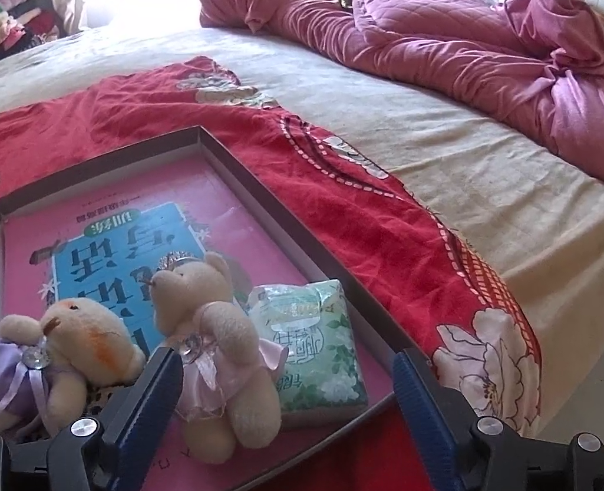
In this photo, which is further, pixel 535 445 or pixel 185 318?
pixel 185 318

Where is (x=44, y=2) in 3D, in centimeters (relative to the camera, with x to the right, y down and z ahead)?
(-168.6, -164.4, 155.0)

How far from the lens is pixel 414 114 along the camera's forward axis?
462 millimetres

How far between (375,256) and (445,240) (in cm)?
5.5

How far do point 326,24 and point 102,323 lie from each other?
75.6 cm

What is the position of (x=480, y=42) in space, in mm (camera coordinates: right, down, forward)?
(359, -408, 583)

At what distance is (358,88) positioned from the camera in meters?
0.541

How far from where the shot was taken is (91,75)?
0.647 metres

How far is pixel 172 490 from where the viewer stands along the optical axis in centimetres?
13.3

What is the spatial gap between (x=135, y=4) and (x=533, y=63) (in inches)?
107.13

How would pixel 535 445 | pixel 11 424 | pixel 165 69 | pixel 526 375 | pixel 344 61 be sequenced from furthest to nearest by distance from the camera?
1. pixel 344 61
2. pixel 165 69
3. pixel 526 375
4. pixel 11 424
5. pixel 535 445

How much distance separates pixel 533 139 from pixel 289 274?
18.20 inches

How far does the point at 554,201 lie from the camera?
13.03 inches

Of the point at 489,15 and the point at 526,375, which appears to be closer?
the point at 526,375

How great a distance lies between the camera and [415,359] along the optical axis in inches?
4.12

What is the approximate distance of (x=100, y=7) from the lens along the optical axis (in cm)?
195.0

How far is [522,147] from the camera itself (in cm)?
42.2

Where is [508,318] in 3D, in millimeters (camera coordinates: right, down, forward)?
(135, 46, 207)

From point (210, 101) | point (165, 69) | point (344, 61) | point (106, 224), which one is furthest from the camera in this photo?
point (344, 61)

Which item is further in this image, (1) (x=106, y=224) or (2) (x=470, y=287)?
(1) (x=106, y=224)

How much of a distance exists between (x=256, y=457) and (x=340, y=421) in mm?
44

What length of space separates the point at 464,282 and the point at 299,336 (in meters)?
0.130

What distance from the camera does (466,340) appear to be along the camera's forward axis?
0.199m
